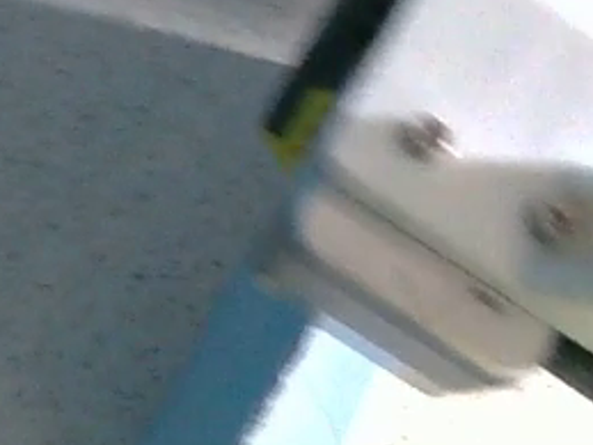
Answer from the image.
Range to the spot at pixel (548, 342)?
11.8 centimetres
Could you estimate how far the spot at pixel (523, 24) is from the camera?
12.9 centimetres
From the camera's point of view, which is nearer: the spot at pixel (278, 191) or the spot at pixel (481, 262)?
The spot at pixel (481, 262)
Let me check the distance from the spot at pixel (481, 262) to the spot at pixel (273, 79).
26.4 centimetres
